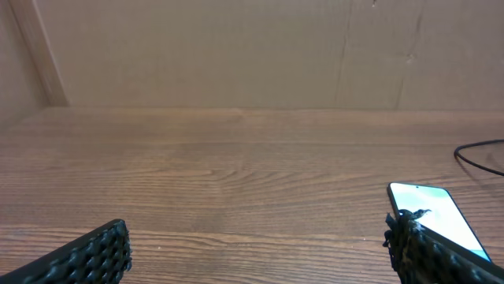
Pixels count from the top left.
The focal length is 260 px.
Prompt: How far must I push the gripper forward so the fingertips line up with the phone seen at [413, 197]?
A) 0.200 m
B) 0.434 m
Response: A) 0.200 m

Prompt: Determine whether the phone seen at [413, 197] is positioned to the right of the gripper in the frame.
A) Yes
B) No
Response: A) Yes

